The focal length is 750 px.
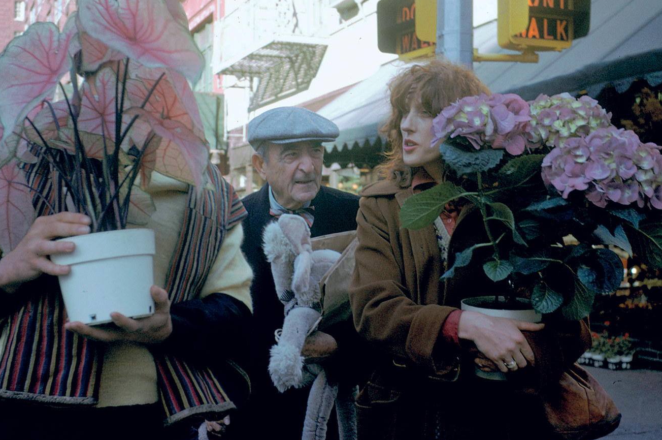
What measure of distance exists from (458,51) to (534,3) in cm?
107

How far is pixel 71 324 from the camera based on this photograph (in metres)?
1.42

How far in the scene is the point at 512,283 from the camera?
1908mm

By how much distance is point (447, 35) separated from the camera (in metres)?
4.83

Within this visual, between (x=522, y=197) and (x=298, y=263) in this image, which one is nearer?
(x=522, y=197)

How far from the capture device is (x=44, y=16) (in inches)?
1613

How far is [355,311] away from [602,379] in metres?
6.66

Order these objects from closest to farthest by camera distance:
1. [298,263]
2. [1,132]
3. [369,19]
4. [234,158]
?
[1,132]
[298,263]
[369,19]
[234,158]

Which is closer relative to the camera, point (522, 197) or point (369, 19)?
point (522, 197)

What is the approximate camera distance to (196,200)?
5.77 feet

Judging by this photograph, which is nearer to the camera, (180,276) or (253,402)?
(180,276)

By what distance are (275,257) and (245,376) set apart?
27.9 inches

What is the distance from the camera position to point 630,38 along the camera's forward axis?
6389mm

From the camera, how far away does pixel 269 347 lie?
2678 mm

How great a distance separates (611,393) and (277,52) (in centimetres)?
949

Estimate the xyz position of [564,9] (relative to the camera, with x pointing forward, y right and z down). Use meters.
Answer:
(5.89, 1.77, -1.60)

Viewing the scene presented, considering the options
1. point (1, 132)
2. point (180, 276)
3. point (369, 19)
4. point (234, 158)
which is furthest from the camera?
point (234, 158)

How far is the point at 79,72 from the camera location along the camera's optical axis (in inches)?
58.5

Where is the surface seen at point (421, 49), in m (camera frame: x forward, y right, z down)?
(5.57, 0.65, -1.25)

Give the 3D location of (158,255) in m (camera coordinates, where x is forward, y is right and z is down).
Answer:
(1.72, -0.40, 0.08)

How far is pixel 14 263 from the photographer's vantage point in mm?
1456

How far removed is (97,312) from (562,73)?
236 inches

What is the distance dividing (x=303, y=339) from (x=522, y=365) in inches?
31.9
